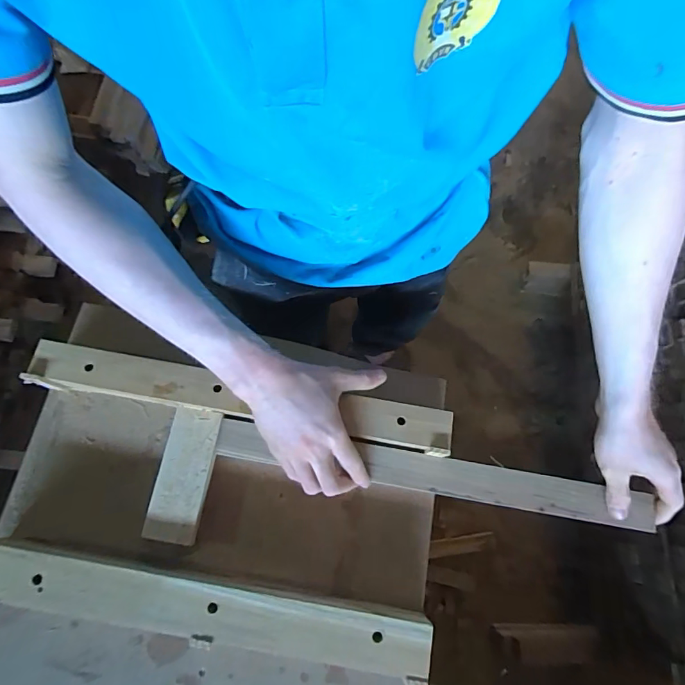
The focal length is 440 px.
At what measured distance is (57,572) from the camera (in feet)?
1.348

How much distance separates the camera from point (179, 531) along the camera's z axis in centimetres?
43.7

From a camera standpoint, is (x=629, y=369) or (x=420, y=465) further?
(x=420, y=465)

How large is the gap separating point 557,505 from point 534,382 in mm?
997

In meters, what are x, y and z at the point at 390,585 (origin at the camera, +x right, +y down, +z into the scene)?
(0.051, 0.254, 0.455)

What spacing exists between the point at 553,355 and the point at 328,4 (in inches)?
54.35

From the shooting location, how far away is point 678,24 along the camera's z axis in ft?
0.743

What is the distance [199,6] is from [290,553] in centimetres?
45.5

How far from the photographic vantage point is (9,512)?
46.1 cm

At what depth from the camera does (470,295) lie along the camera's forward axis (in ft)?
4.776

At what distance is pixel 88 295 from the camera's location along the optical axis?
1185mm

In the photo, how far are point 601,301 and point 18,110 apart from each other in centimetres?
46.2

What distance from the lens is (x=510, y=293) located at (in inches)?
58.14

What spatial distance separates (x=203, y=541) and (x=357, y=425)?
202 millimetres

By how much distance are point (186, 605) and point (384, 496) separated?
217mm

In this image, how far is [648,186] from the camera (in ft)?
1.079

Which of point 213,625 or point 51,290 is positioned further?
point 51,290

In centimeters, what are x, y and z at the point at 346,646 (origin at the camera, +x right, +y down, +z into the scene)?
(0.3, 28.3, 40.6)

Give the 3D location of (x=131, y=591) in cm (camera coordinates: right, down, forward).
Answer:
(-19.4, 22.8, 40.0)

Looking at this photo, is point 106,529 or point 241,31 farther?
point 106,529

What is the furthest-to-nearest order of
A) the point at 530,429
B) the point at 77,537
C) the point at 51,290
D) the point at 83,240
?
1. the point at 530,429
2. the point at 51,290
3. the point at 77,537
4. the point at 83,240

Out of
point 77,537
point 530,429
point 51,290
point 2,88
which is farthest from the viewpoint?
point 530,429

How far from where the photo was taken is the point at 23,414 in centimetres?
107.4
